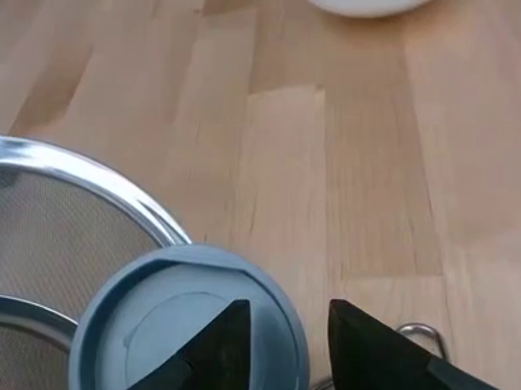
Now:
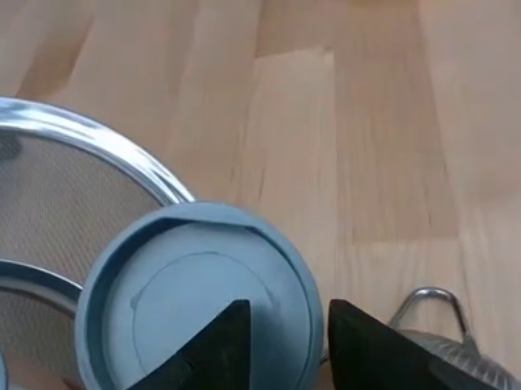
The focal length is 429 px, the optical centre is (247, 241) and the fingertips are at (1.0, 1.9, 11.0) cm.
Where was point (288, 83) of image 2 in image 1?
[280, 120]
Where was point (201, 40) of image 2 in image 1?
[197, 75]
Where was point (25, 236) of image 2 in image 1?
[22, 271]
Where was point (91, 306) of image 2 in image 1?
[86, 341]
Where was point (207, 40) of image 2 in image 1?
[203, 75]
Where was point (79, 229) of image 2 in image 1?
[76, 264]
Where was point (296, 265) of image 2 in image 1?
[282, 305]
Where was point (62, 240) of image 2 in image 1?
[59, 275]
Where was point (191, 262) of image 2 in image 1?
[184, 302]
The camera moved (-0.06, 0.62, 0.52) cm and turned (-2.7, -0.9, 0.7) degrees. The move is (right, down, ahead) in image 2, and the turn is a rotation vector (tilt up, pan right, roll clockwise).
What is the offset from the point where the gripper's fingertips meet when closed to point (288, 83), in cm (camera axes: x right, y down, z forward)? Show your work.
Match in image 1: (280, 120)
Lens distortion: small
With the camera's turn undone = (280, 120) rotated by (2.7, 0.9, -0.7) degrees = (286, 97)
Disparity in y = 97 - 83 = 14 px
Pixels from centre = 97 - 241 = -144 px
Depth = (focal length · move down - pixels from centre · move ahead) / disparity = (429 · 0.62 - (-144) · 0.52) / 14 = (265.98 - (-74.88)) / 14 = 340.86 / 14 = 24.3 cm
Right of the camera = (x - centre x) · depth / focal length = (288 - 247) · 24.3 / 429 = 2.3 cm
Down from the camera = (y - centre y) · depth / focal length = (83 - 241) · 24.3 / 429 = -8.9 cm
From the fingertips = (right, down, depth) - fingertips = (2.3, -8.9, 24.3) - (1.0, 1.9, 11.0) = (1.3, -10.8, 13.3) cm
Between the fingers? no
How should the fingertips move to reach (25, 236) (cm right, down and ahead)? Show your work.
Match in image 1: (22, 271)
Lens distortion: small
With the camera's turn undone = (22, 271) rotated by (2.7, 0.9, -0.7) degrees = (31, 253)
Disparity in y = 253 - 236 = 17 px
Pixels from centre = 253 - 241 = 12 px
Depth = (focal length · move down - pixels from centre · move ahead) / disparity = (429 · 0.62 - 12 · 0.52) / 17 = (265.98 - 6.24) / 17 = 259.74 / 17 = 15.3 cm
Right of the camera = (x - centre x) · depth / focal length = (25 - 247) · 15.3 / 429 = -7.9 cm
Down from the camera = (y - centre y) · depth / focal length = (236 - 241) · 15.3 / 429 = -0.2 cm
From the fingertips = (right, down, depth) - fingertips = (-7.9, -0.2, 15.3) - (1.0, 1.9, 11.0) = (-8.9, -2.1, 4.3) cm
Between the fingers? no
